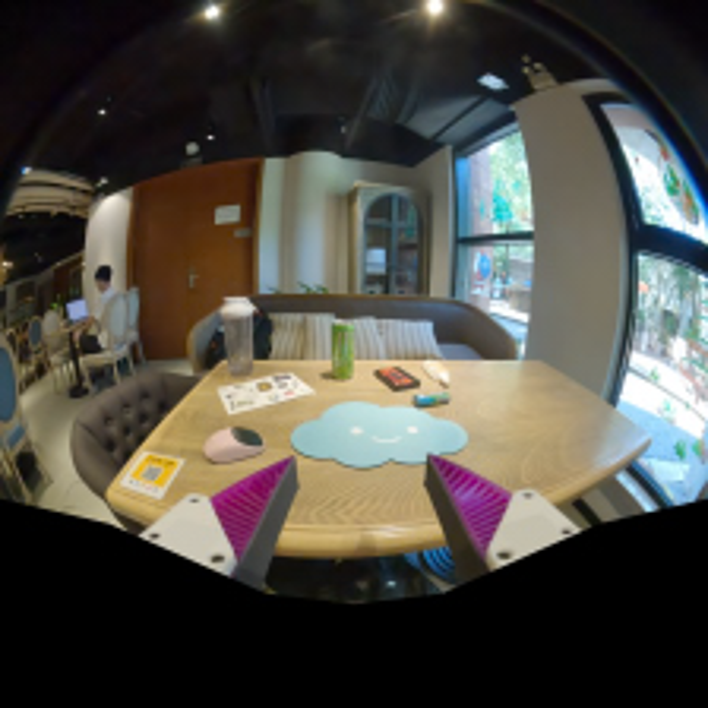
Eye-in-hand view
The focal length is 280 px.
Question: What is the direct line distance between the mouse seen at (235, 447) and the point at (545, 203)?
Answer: 1865 mm

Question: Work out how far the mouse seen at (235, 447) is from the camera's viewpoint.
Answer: 396 mm

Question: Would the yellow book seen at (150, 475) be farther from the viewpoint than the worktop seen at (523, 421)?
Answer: no

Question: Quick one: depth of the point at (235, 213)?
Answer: 2787 mm

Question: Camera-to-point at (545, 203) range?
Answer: 1163 mm

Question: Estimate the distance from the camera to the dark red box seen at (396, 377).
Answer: 717 mm

